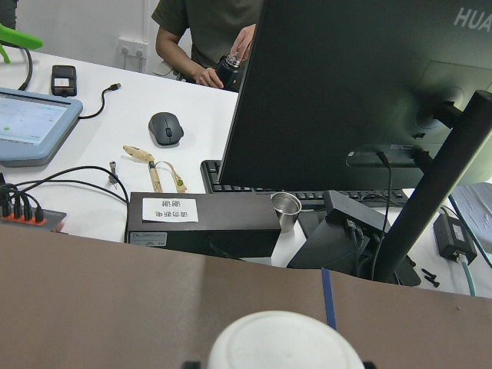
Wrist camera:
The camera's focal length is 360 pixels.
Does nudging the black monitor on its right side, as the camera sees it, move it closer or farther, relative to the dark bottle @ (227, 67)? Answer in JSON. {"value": "closer"}
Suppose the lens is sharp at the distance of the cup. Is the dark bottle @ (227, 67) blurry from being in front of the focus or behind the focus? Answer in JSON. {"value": "behind the focus"}
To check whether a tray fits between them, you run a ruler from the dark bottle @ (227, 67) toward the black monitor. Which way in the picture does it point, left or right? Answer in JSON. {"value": "right"}
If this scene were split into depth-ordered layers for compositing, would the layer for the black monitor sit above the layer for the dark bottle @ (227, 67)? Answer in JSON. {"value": "yes"}
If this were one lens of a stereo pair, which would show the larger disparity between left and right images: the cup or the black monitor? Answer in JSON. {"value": "the black monitor"}
